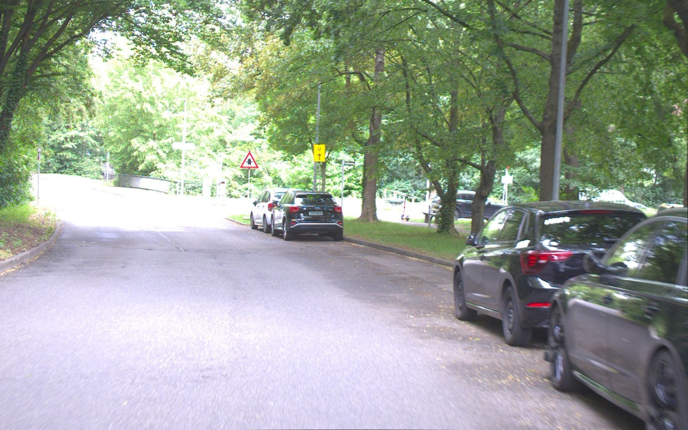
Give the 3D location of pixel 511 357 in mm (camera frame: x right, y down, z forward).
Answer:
(1610, 1384, 11626)

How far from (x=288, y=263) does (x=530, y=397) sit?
16584 mm

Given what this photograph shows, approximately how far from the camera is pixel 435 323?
14.7 meters

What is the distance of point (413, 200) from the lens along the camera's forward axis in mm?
70405

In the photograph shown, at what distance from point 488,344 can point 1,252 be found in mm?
13619

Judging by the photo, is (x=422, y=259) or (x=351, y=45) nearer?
(x=422, y=259)

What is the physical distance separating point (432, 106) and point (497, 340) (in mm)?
25511

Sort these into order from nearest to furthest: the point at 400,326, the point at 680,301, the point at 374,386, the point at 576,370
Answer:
the point at 680,301
the point at 576,370
the point at 374,386
the point at 400,326

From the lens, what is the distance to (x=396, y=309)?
1622 cm

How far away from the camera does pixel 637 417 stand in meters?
8.58

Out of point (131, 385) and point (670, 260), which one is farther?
point (131, 385)

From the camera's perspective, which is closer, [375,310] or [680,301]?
[680,301]

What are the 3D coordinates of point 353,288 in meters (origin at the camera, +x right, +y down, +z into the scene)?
(0.18, 1.24, 19.59)

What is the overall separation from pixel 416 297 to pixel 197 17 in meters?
15.0

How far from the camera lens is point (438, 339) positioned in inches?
515

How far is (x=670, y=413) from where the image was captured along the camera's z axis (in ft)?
21.7

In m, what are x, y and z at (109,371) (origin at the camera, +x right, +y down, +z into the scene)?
(-1.97, 1.36, 10.42)

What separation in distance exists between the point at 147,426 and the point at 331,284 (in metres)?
12.4

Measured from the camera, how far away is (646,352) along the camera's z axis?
7.18m

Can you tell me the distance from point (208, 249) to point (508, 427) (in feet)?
78.5

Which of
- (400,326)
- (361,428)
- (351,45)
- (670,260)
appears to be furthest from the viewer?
(351,45)

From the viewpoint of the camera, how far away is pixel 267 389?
9.50 m

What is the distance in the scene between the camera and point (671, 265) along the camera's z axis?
747 centimetres
